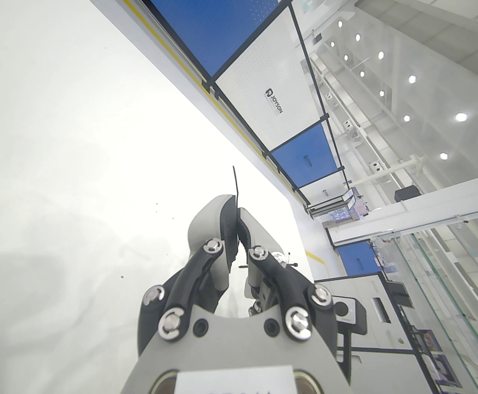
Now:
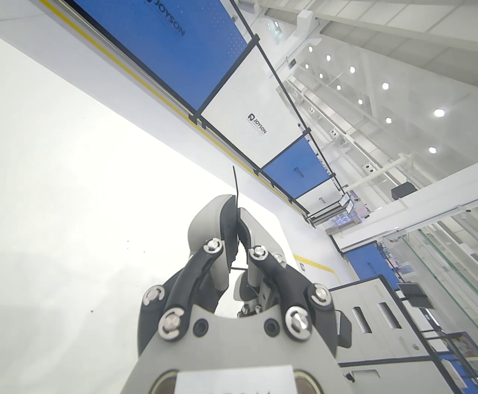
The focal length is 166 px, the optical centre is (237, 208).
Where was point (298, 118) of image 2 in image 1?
[318, 100]
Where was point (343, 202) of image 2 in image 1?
[345, 197]
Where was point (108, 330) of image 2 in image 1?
[139, 299]
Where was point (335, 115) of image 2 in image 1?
[352, 105]
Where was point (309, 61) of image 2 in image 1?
[336, 38]
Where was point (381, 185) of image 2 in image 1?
[384, 186]
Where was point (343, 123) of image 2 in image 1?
[359, 115]
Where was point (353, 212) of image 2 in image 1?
[353, 209]
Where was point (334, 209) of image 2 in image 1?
[334, 204]
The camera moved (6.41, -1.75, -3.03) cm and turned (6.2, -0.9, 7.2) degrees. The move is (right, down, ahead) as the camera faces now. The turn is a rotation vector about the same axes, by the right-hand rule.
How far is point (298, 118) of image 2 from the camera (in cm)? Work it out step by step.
In image 1: (318, 100)
Lens distortion: small
With the camera's turn undone = (318, 100) rotated by (-6.2, 0.9, -7.2) degrees = (304, 115)
Shift in x = 304 − 298 = 6 px, too small to triangulate
Depth ≈ 220.9 cm
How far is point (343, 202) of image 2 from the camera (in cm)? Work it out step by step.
In image 1: (345, 197)
Lens distortion: small
With the camera's turn undone = (345, 197) rotated by (-6.2, 0.9, -7.2) degrees = (347, 201)
Shift in x = 347 − 343 = 4 px, too small to triangulate
Depth ≈ 312.4 cm
